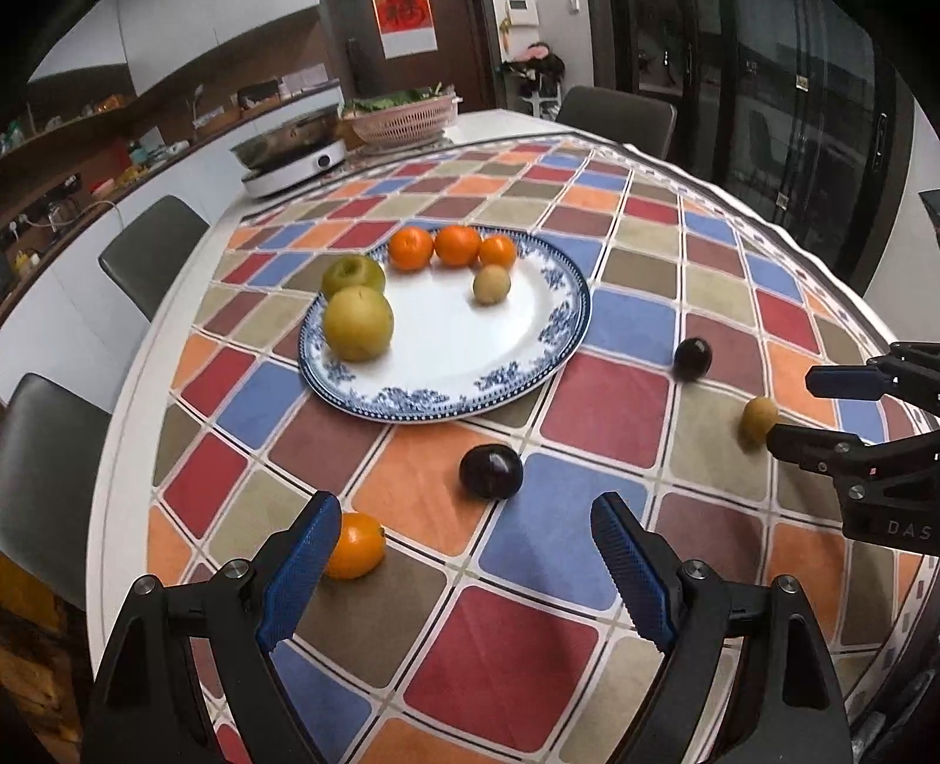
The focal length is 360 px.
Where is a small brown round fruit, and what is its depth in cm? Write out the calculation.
Location: (491, 285)
Endpoints: (473, 285), (510, 285)
Size in the image = 510 - 473 = 37 px
True size ≈ 2.7 cm
Depth = focal length × true size / size in the image = 360 × 2.7 / 37 = 26.3 cm
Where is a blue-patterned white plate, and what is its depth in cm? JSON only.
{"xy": [458, 357], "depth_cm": 23.1}
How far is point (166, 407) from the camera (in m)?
0.25
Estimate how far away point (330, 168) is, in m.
0.64
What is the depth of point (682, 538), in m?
0.15
